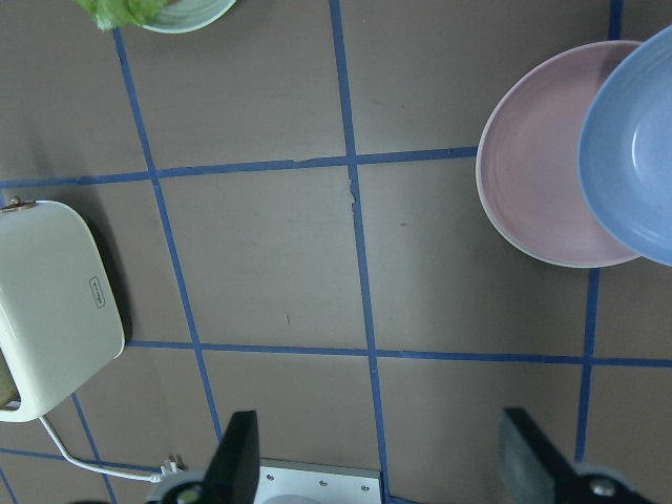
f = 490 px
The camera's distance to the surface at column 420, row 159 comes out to 49.4 cm.
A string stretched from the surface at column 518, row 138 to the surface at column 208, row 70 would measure 32.1 cm.
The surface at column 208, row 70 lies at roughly 51.2 cm from the camera.
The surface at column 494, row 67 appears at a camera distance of 44.7 cm.
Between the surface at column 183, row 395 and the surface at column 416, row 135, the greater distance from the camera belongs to the surface at column 183, row 395.
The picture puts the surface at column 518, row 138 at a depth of 45.5 cm.
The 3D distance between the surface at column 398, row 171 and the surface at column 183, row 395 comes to 45.1 cm.
